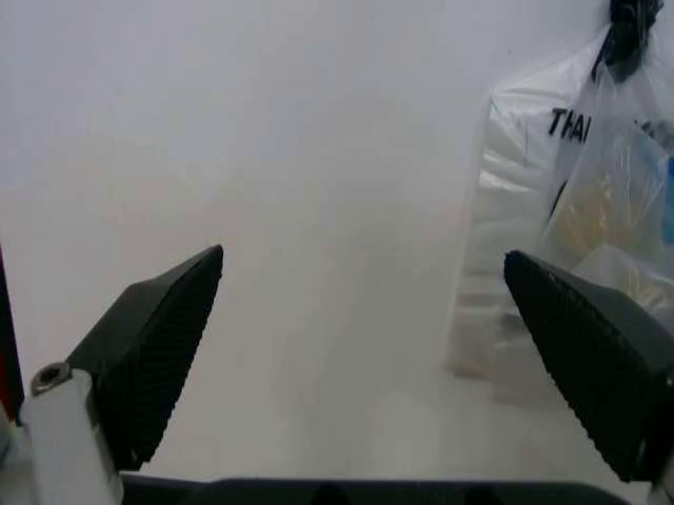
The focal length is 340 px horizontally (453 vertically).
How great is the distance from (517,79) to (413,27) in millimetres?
137

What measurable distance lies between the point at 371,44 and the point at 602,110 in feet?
0.963

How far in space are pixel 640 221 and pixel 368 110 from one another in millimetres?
362

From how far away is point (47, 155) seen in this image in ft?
1.462

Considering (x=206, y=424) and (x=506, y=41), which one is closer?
(x=506, y=41)

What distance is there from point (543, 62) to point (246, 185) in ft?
1.266

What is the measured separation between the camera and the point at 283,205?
0.451 m

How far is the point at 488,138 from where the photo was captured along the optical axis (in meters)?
0.411

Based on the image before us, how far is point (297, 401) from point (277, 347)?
7.0 cm

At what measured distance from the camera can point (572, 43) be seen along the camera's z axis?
0.405 m

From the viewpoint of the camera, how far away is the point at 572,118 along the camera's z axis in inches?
15.78

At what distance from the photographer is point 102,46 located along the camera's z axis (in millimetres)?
418

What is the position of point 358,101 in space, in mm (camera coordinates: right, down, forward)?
(29, -143, 424)

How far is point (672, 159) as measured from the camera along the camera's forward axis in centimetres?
40.6

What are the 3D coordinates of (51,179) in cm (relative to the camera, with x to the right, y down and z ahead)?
(-38.2, -7.6, 45.2)

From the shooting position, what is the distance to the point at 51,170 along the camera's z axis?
1.475 ft

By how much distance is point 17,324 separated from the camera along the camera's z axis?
496mm

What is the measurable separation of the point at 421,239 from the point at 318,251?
5.46 inches

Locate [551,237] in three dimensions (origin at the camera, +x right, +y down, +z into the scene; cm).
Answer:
(27.4, -1.7, 42.8)

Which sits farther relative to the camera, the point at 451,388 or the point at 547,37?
the point at 451,388
